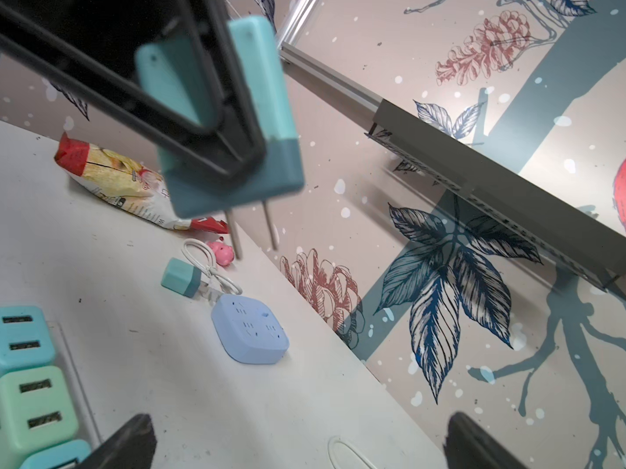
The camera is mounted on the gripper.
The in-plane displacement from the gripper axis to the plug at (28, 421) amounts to 123 millimeters to the left and 35 millimeters down.
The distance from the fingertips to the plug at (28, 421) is 131 millimeters.
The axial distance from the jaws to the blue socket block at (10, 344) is 58 millimeters.
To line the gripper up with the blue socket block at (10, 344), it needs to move 149 millimeters to the left.
